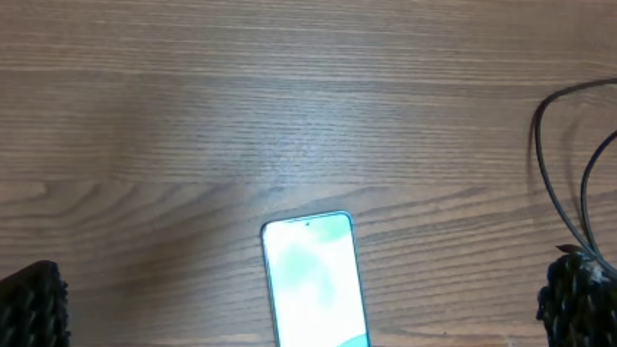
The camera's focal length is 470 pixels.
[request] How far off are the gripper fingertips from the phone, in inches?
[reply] Something like 11.9 inches.
